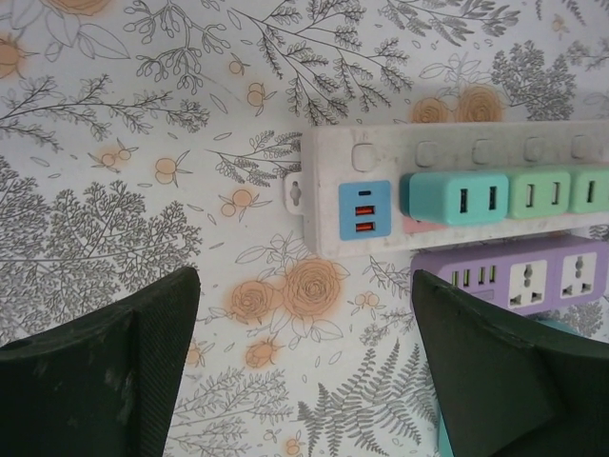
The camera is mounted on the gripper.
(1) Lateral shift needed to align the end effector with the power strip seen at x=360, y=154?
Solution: 3.2cm right.
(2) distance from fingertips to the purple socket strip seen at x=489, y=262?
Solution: 16.7cm.
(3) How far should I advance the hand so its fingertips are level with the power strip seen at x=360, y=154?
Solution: 9.0cm.
